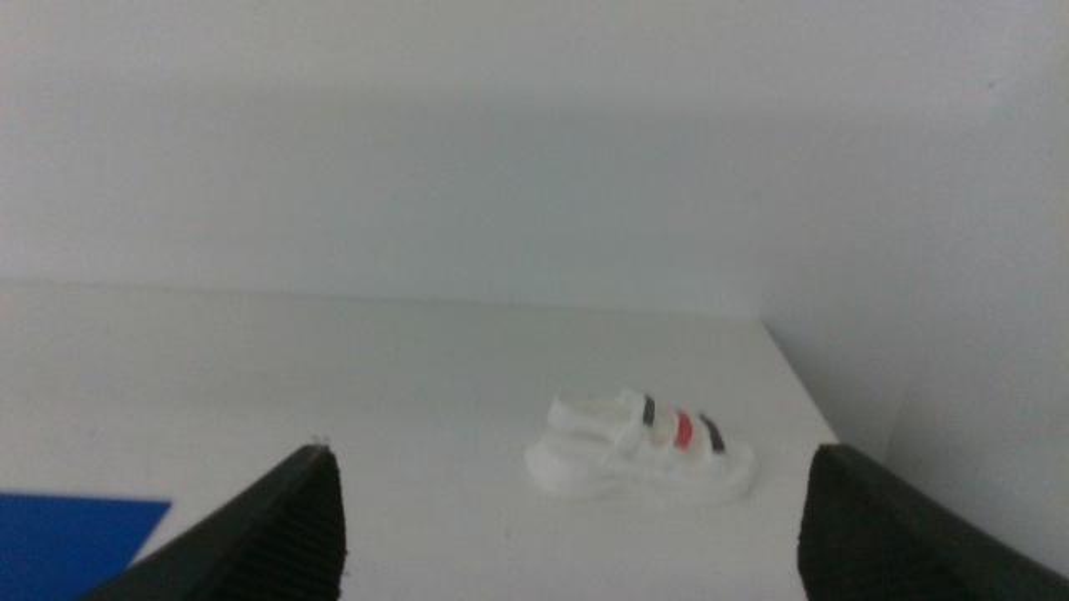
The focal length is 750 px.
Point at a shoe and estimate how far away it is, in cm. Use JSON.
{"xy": [643, 449], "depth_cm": 40.3}
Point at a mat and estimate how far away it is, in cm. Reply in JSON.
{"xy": [75, 543], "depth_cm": 36.2}
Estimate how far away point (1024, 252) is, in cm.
54.3
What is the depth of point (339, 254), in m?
0.639
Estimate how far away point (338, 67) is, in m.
0.578
